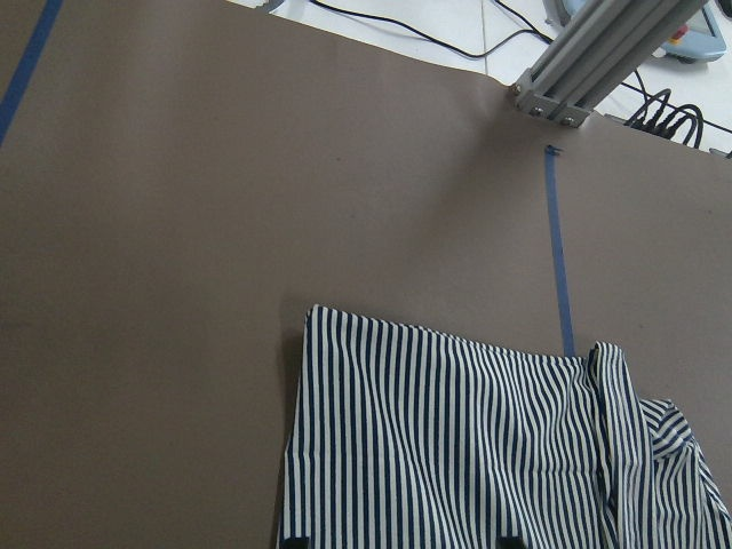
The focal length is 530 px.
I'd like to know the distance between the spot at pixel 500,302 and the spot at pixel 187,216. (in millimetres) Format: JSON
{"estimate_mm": 226}
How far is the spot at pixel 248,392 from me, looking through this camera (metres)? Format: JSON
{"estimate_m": 0.307}
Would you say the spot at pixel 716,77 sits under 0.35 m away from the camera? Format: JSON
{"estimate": false}
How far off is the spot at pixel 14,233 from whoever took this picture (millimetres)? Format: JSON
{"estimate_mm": 298}
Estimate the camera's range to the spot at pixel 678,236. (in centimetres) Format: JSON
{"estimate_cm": 48.6}
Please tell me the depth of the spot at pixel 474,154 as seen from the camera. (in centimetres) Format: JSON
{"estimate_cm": 43.9}
